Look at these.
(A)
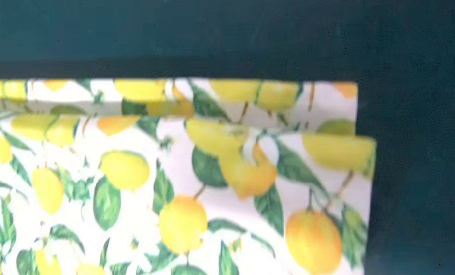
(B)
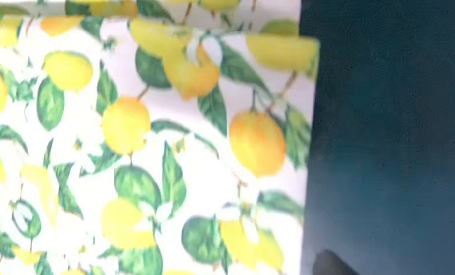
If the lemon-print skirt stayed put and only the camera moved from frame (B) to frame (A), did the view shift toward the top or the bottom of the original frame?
The top.

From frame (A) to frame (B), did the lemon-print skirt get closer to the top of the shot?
Yes.

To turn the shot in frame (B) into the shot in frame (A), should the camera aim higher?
Yes.

